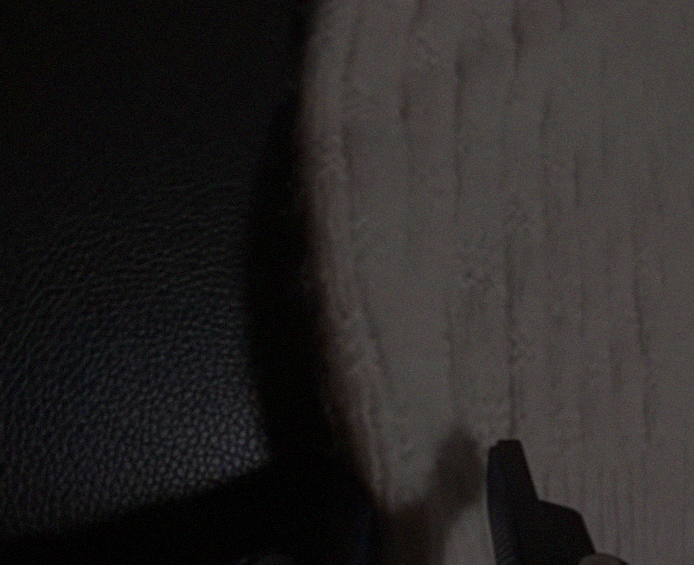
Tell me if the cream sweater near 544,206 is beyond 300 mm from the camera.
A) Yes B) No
B) No
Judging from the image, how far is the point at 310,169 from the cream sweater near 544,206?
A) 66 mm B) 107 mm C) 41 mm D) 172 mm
A) 66 mm
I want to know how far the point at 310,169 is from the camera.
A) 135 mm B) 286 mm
A) 135 mm
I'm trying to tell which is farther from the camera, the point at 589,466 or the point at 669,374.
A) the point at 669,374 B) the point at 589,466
A) the point at 669,374
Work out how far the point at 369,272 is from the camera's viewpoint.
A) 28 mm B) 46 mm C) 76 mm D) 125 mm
D) 125 mm
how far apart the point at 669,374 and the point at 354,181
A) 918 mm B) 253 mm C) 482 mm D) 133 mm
D) 133 mm
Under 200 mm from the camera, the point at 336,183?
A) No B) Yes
B) Yes
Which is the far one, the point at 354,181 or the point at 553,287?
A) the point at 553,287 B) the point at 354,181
A) the point at 553,287
